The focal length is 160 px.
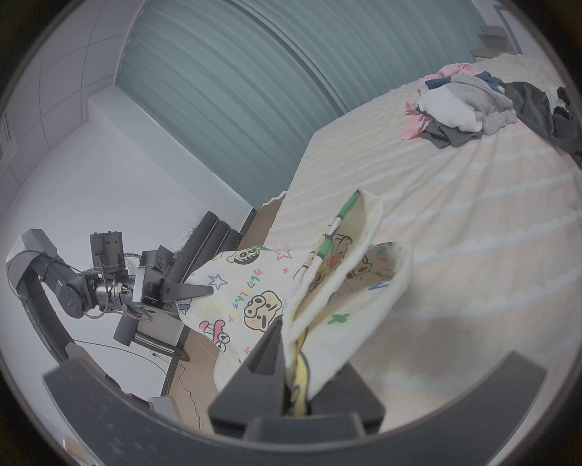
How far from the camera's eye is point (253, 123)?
1.327 m

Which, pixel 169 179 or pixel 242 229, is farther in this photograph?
pixel 242 229

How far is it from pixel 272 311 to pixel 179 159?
2.121 meters

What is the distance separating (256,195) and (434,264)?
2113 mm

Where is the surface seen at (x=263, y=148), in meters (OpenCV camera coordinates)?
(-0.294, -0.905, 1.538)

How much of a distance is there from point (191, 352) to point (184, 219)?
1.476 m

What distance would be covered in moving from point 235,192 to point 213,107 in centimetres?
109.2

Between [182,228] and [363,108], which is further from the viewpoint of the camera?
[182,228]

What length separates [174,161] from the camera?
1479 millimetres

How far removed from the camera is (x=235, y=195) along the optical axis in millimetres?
2047

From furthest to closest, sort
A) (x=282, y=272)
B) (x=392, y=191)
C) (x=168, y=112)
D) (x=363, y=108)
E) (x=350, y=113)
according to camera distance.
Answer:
1. (x=168, y=112)
2. (x=350, y=113)
3. (x=363, y=108)
4. (x=392, y=191)
5. (x=282, y=272)

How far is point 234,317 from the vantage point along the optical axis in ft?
0.535

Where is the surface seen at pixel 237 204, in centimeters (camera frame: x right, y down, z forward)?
(-72.4, -38.9, 205.1)

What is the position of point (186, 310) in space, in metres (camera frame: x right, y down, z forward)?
(-0.144, 0.106, 0.178)

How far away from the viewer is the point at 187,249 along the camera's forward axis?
4.785 ft

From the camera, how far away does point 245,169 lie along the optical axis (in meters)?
1.783

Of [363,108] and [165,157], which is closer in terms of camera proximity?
[363,108]

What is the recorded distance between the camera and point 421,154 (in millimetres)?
271

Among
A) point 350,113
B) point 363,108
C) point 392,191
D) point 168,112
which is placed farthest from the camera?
point 168,112

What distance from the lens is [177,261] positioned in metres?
1.352

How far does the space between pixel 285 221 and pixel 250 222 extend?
173.4cm

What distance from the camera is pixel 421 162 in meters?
0.262

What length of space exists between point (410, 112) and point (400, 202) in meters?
0.451
